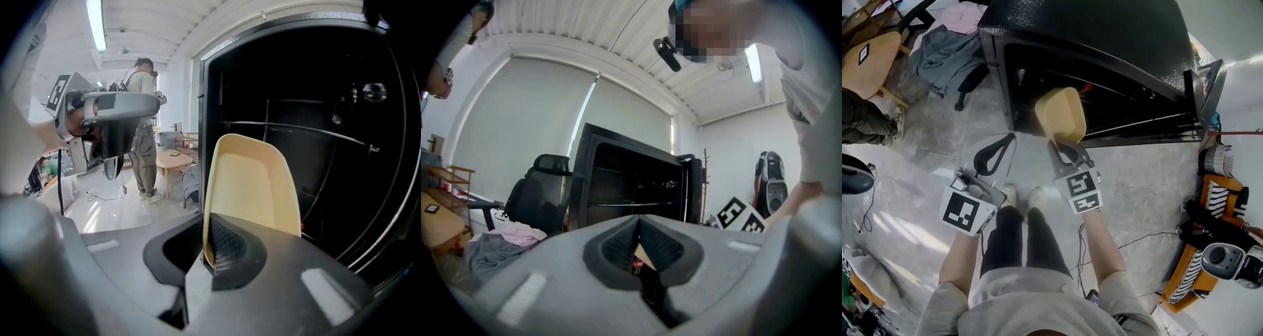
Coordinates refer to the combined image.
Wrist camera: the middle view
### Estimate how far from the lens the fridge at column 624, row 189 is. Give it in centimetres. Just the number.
55

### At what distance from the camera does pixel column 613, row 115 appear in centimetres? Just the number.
133

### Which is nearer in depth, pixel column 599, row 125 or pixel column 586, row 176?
pixel column 586, row 176

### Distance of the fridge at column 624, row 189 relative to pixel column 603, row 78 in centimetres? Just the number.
181

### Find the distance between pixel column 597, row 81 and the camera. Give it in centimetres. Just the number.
122

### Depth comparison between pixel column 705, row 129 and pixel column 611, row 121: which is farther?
pixel column 705, row 129

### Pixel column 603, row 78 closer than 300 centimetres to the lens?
yes

